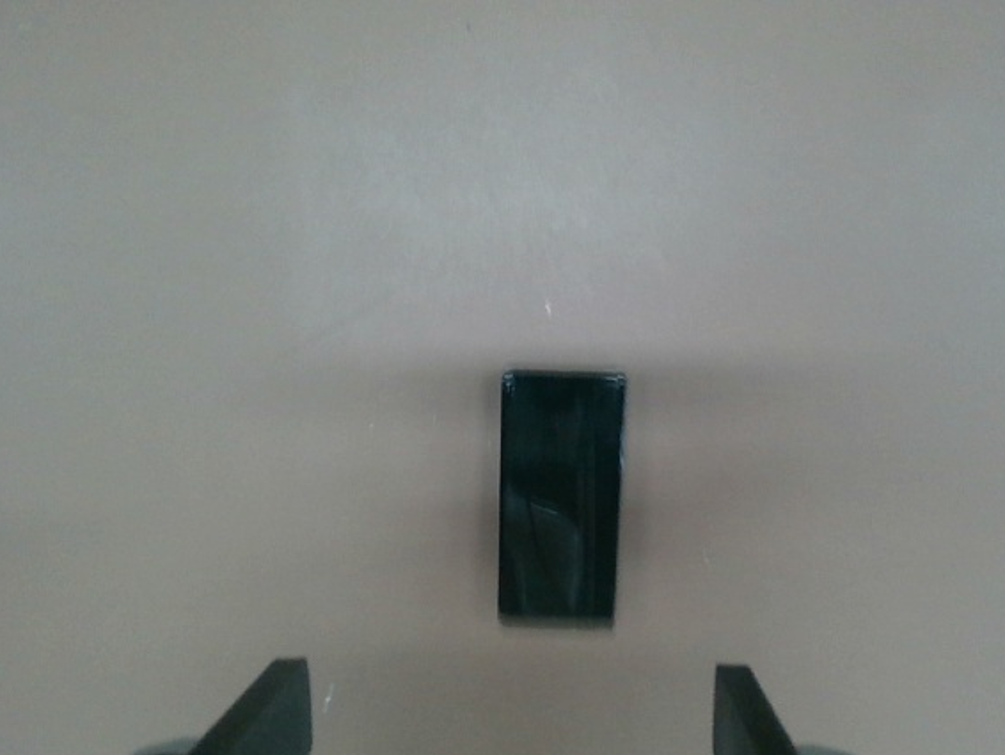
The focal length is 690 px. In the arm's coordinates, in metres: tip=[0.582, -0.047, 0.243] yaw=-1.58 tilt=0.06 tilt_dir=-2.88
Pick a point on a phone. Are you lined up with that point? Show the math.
Phone: at (560, 496)
Spot straight below the gripper: (534, 462)
Offset right in the picture ≈ 0.015 m
Offset up in the picture ≈ -0.021 m
Picture right, in the arm's axes = (cos(yaw), sin(yaw)) = (cos(-1.58), sin(-1.58)) = (-0.009, -1.000)
Picture up, in the arm's axes = (-sin(yaw), cos(yaw)) = (1.000, -0.009)
Move = offset right · picture right + offset up · picture up = 0.015 · (-0.009, -1.000) + (-0.021) · (1.000, -0.009) = (-0.021, -0.015) m
Target = tip + move = (0.582, -0.047) + (-0.021, -0.015) = (0.561, -0.062) m
Distance to move = √((-0.021)² + (-0.015)²) = 0.026 m
Lined up (within 0.02 m)? 0.026 ≥ 0.02, so no
